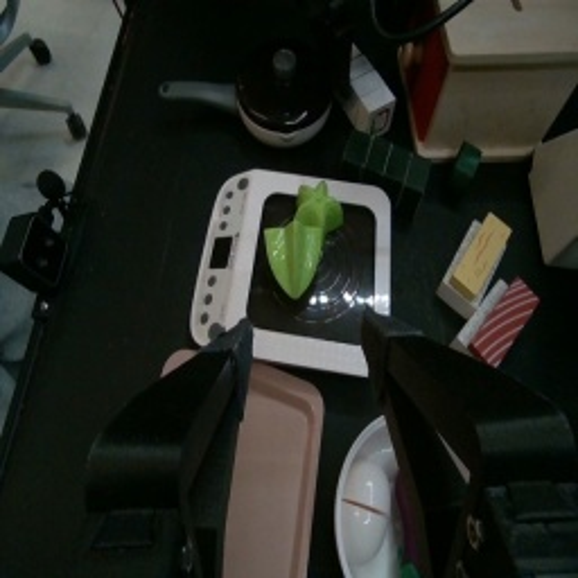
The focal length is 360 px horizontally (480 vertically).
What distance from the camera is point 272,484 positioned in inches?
11.82

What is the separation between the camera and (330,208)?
33.5cm

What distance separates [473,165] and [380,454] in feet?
0.840

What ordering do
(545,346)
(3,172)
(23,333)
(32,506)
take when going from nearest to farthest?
(32,506) < (545,346) < (23,333) < (3,172)

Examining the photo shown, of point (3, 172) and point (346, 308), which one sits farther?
point (3, 172)

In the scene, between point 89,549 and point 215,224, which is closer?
point 89,549

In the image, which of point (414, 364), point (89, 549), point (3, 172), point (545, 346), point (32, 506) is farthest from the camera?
point (3, 172)

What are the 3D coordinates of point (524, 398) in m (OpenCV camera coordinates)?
(0.054, 0.019, 0.081)

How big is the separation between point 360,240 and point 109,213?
276 mm

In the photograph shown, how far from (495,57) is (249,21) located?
34.0 cm

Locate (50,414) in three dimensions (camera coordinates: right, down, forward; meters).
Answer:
(-0.216, 0.086, 0.316)

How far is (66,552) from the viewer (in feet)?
0.915

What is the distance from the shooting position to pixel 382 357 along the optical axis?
13.1 cm

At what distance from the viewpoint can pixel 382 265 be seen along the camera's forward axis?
1.118 feet

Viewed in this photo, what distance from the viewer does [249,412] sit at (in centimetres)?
32.2

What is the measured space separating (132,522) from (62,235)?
37.8cm

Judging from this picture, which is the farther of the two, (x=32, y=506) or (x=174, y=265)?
(x=174, y=265)

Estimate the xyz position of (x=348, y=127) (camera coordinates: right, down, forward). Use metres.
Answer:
(0.072, -0.149, 0.441)

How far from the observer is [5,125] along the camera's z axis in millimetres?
1315

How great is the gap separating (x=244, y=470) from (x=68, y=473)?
0.150m

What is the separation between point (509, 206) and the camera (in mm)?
406

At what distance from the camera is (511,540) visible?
0.066 metres

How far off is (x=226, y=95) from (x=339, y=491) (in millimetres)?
347
